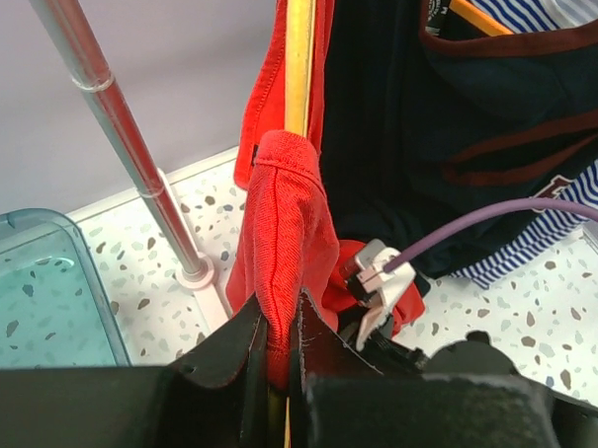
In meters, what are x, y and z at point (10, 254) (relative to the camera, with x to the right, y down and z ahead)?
(-0.411, 0.043, 0.550)

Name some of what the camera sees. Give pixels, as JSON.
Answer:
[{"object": "hanger", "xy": [299, 56]}]

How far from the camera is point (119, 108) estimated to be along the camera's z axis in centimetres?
24.5

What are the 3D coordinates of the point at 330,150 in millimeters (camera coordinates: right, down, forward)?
(45, -103, 542)

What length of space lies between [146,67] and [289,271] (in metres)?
0.474

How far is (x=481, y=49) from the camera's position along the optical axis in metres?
0.311

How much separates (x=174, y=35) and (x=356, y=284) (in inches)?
15.01

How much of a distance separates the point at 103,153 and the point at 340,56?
36.6cm

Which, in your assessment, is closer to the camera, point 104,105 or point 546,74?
point 104,105

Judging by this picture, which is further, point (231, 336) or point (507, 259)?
point (507, 259)

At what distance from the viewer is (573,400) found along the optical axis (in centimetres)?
26.0

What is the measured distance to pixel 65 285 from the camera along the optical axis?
1.814ft

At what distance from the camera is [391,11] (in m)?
0.359

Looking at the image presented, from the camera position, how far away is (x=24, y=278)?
0.554 meters

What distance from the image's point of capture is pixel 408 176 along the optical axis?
0.517 meters

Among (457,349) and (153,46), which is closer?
(457,349)

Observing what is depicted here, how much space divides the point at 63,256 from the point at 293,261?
1.881ft

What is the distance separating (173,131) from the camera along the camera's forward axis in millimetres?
595
